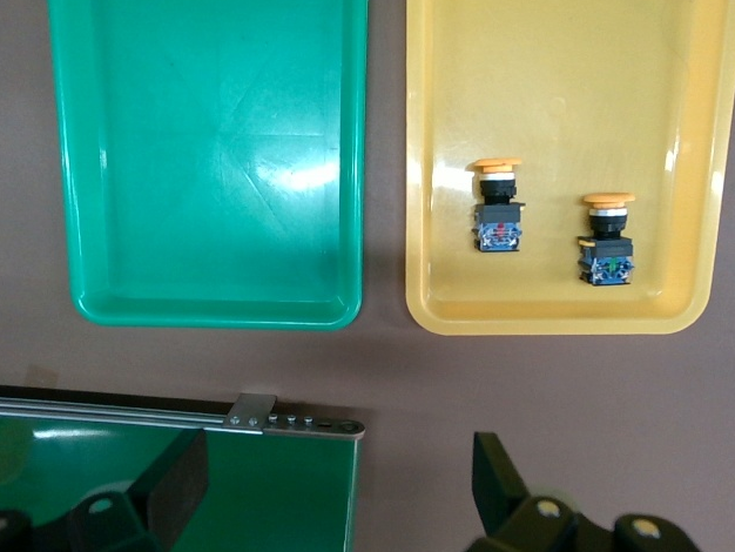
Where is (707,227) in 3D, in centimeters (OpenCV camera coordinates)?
(29.0, -4.2, 38.0)

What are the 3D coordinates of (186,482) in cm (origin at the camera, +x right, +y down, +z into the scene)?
(-5.4, 6.1, 13.4)

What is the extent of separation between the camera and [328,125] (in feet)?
1.292

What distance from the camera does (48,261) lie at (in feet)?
1.359

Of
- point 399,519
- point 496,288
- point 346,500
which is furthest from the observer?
point 399,519

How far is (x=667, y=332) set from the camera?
0.395 m

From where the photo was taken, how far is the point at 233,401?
1.419 ft

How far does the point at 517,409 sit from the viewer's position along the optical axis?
1.414 ft

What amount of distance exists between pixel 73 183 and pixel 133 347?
153 mm

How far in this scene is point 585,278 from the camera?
0.404 meters

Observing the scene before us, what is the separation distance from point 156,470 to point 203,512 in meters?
0.300

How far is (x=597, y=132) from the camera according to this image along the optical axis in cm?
39.2

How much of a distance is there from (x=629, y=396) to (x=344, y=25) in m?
0.426

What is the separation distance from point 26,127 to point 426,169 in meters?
0.351

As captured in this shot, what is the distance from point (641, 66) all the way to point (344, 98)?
0.256 m

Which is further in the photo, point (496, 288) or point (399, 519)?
point (399, 519)

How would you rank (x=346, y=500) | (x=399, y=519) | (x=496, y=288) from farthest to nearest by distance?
(x=399, y=519), (x=496, y=288), (x=346, y=500)

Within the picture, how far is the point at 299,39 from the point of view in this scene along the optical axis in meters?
0.383

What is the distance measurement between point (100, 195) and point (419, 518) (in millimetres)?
428

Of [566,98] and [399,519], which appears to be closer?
[566,98]

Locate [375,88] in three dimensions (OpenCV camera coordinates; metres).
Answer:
(0.007, -0.160, 0.389)

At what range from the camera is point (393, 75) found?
0.387 metres

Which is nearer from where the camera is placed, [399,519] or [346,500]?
[346,500]
